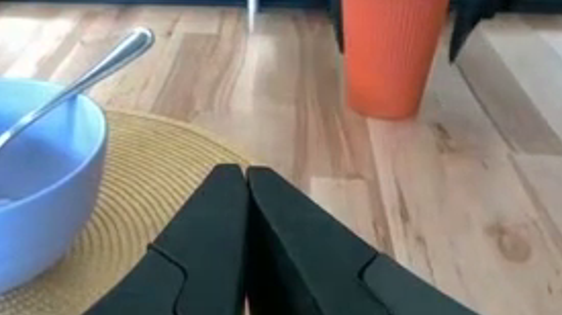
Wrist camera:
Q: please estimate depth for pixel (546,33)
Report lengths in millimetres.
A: The depth is 738mm.
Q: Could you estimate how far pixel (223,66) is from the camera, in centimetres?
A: Its depth is about 63.6cm.
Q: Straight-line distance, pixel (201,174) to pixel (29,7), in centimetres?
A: The distance is about 45.6cm.
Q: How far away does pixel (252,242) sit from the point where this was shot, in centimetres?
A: About 8.7cm.
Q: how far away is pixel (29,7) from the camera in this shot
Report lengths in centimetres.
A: Depth: 78.2cm.
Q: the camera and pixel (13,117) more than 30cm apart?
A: Yes
